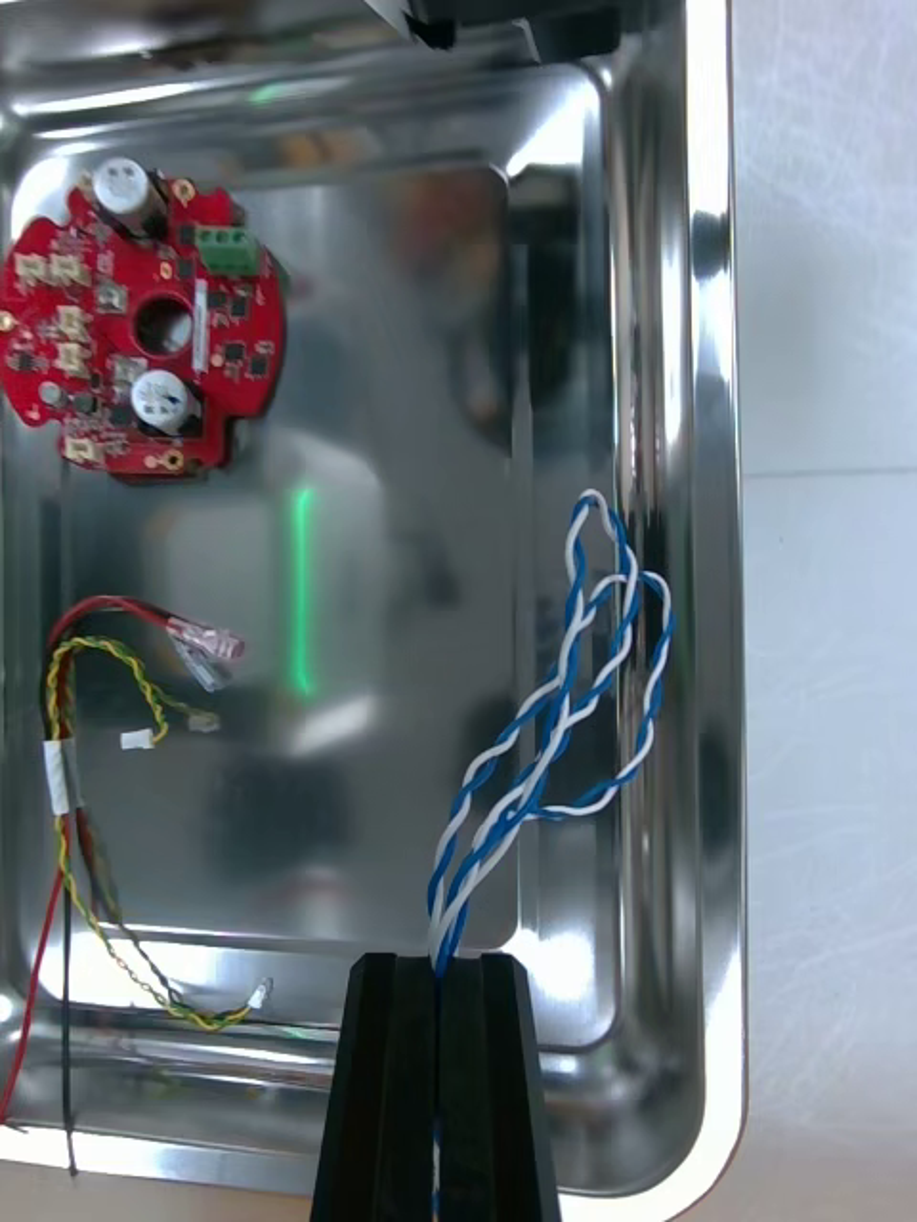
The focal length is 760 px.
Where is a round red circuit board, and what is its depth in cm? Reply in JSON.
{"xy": [75, 319], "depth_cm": 23.1}
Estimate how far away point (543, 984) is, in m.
0.22
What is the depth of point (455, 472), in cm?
22.6
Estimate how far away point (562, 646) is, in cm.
21.6
